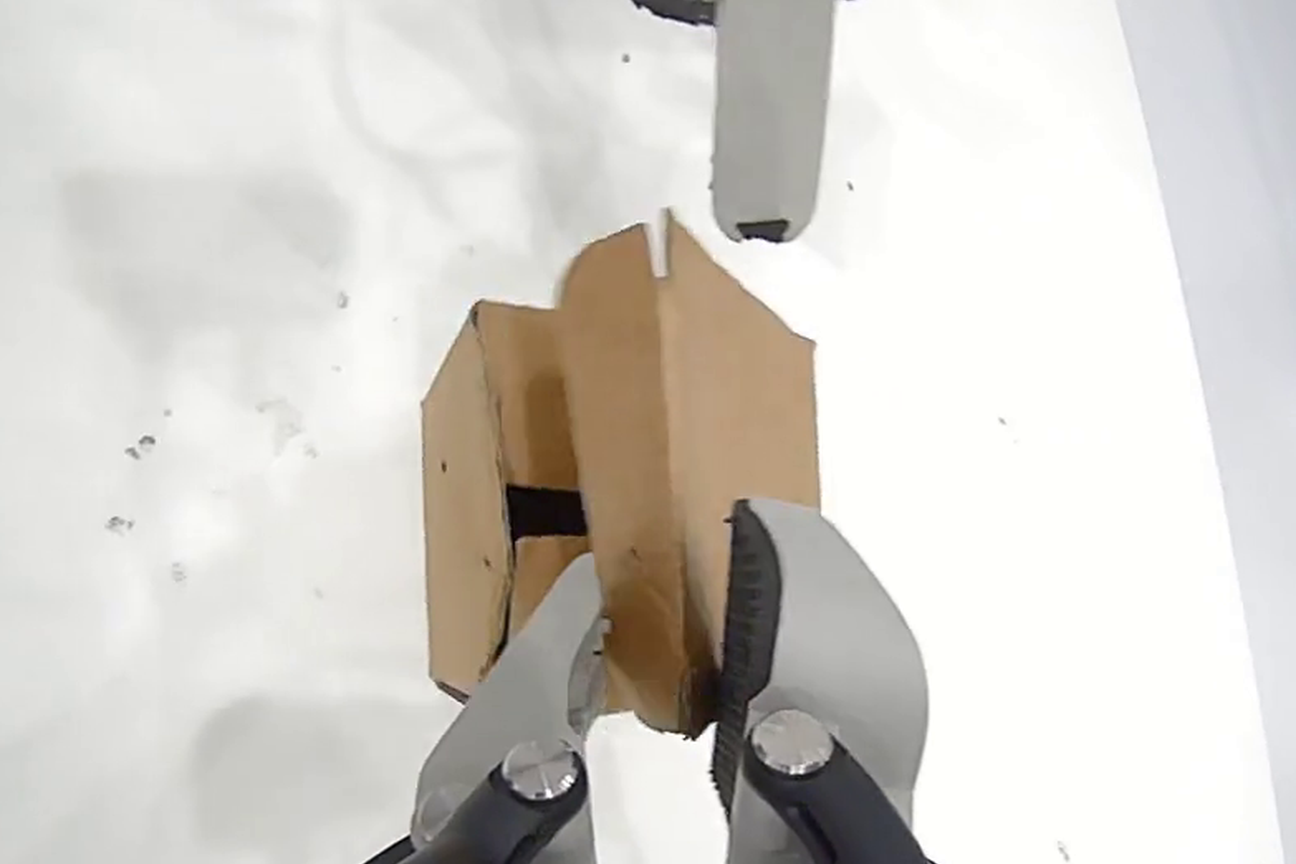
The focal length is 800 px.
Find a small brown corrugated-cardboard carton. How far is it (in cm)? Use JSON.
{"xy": [699, 366], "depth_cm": 12.3}
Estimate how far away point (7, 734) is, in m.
0.188
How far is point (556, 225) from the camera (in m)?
0.255
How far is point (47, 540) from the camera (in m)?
0.195
